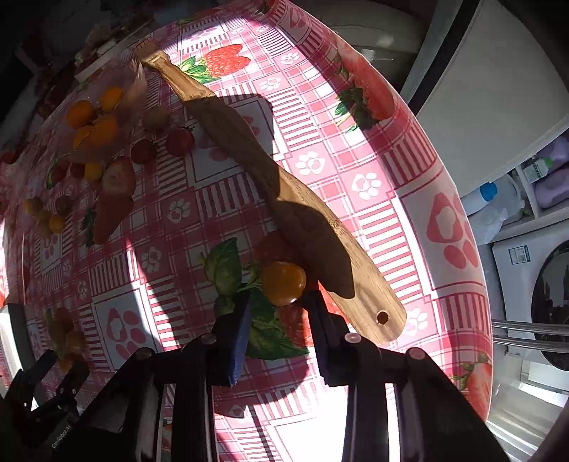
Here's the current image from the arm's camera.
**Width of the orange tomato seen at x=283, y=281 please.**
~2.4 cm.

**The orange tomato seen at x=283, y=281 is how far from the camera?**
~11.4 cm.

